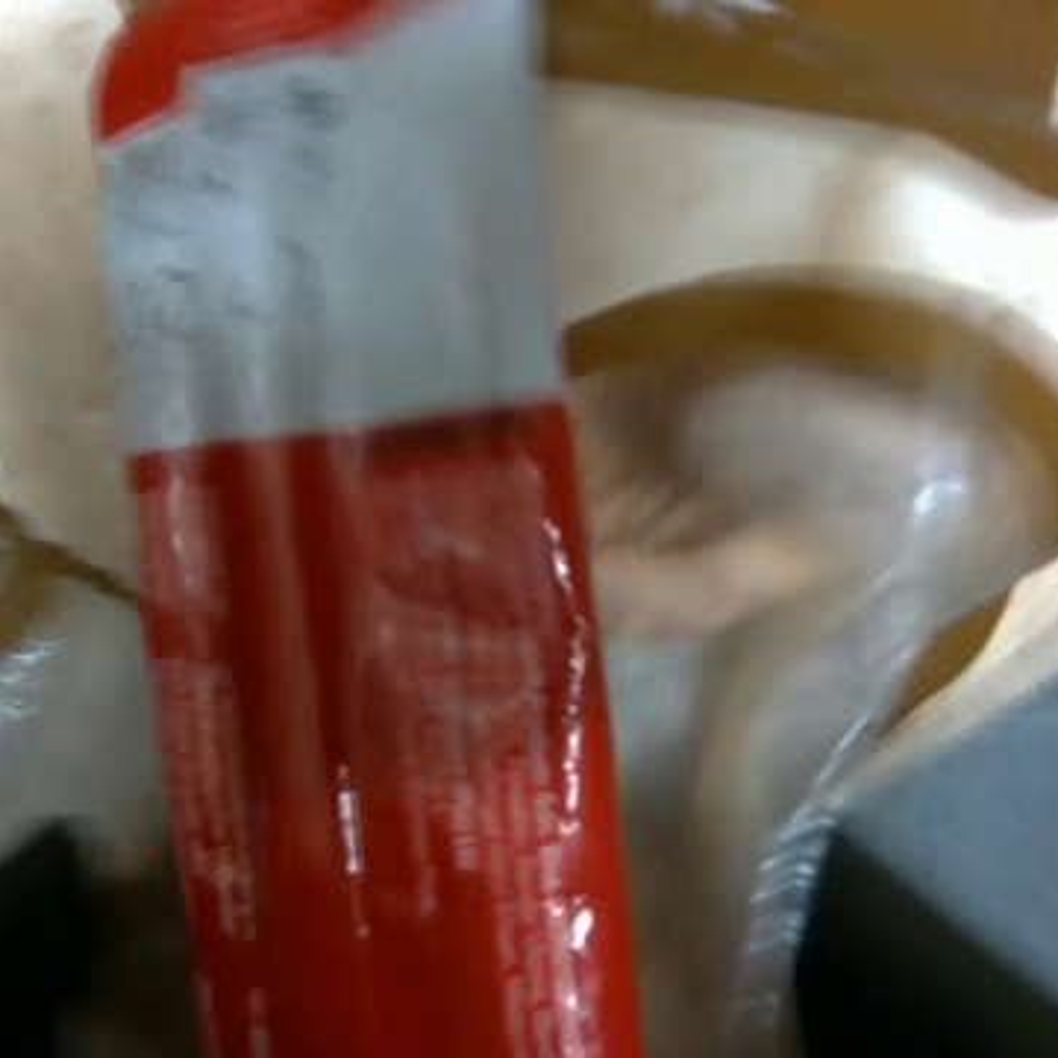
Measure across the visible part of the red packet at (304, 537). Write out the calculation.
True size ≈ 3.2 cm
Opposite edges: (141, 555), (579, 509)
Apparent size = sqrt((579 - 141)^2 + (555 - 509)^2) = 440 px
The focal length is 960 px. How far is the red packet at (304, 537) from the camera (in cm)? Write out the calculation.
Depth = focal length * true size / apparent size = 960 * 3.2 / 440 = 7.0 cm
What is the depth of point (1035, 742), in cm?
9.6
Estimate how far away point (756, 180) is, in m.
0.09
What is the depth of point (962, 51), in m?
0.09
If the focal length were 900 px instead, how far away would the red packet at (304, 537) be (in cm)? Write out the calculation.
Depth = focal length * true size / apparent size = 900 * 3.2 / 440 = 6.5 cm
